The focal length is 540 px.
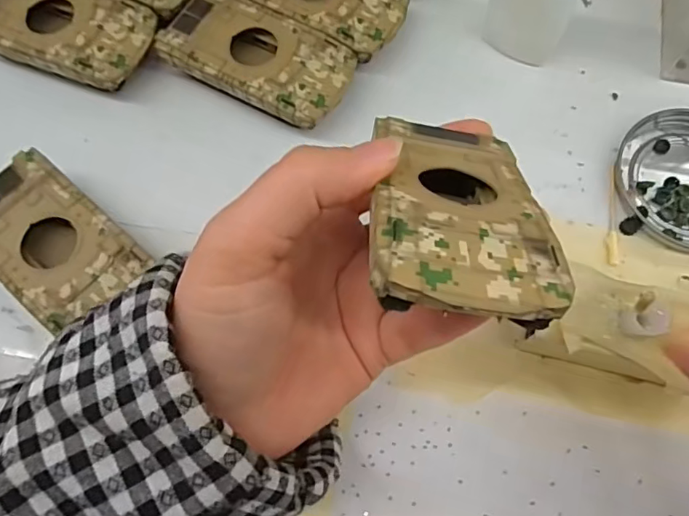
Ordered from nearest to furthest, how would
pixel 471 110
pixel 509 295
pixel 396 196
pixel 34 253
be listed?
1. pixel 509 295
2. pixel 396 196
3. pixel 34 253
4. pixel 471 110

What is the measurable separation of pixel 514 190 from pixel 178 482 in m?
0.125

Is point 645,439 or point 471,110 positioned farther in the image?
point 471,110

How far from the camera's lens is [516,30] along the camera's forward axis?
280mm

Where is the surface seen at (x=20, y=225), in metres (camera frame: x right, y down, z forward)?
(-0.143, -0.015, 0.260)

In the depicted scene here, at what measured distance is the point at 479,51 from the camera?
297mm

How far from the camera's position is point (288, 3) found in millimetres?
291

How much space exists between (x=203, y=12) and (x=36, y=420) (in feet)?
0.713

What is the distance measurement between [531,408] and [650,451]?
2.13 inches

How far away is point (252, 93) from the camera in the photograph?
0.275m

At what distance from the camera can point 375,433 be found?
23.7 centimetres

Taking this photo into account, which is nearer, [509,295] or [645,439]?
[509,295]

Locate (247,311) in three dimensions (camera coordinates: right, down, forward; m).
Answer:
(-0.026, 0.015, 0.152)

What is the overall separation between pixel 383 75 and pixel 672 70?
0.541 ft

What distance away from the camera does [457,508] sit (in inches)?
8.82

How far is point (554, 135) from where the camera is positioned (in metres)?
0.278

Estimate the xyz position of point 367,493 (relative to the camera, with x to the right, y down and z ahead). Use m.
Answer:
(0.011, 0.100, 0.229)

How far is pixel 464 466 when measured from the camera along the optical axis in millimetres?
229

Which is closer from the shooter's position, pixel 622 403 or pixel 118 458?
pixel 118 458

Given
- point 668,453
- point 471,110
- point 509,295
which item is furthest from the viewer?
point 471,110

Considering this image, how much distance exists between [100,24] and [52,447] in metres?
0.228

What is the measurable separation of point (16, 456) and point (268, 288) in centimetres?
7.7

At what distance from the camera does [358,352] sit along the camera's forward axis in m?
0.194
